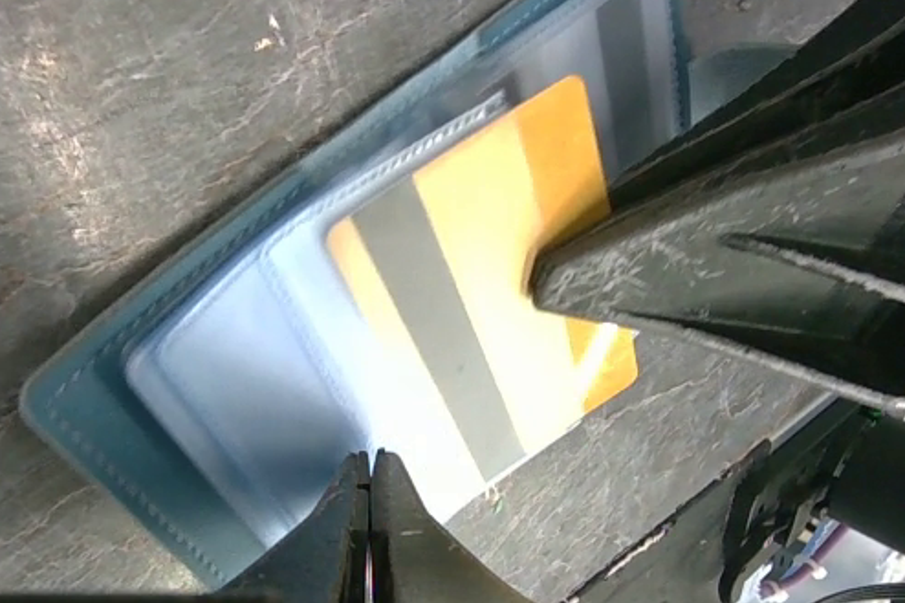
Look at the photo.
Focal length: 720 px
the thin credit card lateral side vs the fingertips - Right.
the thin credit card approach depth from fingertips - 2 centimetres.
